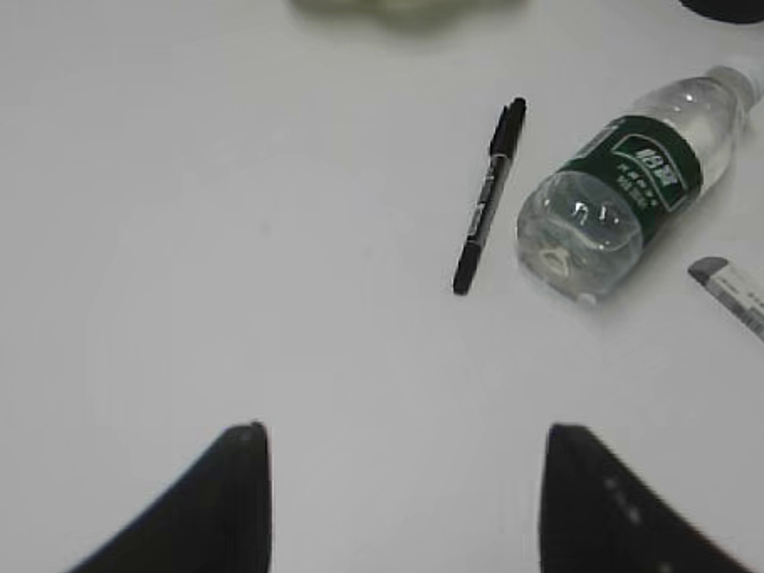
The width of the bottle @ (593,217) is 5 centimeters.
The estimated depth of the pen @ (504,145) from the camera is 46 centimeters.
